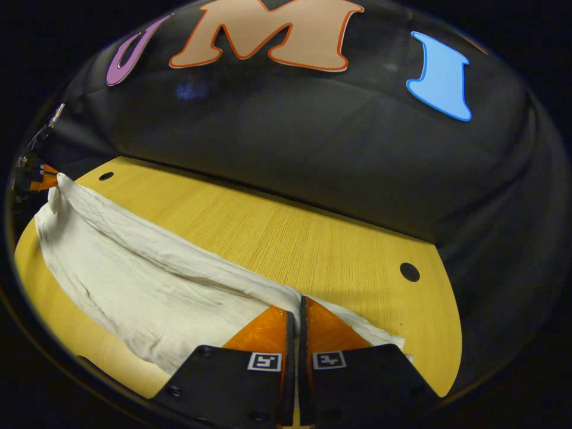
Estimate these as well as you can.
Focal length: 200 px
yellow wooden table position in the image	(295, 238)
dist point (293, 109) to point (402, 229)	375 mm
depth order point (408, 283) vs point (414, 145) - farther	point (408, 283)
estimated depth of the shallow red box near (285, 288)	not visible
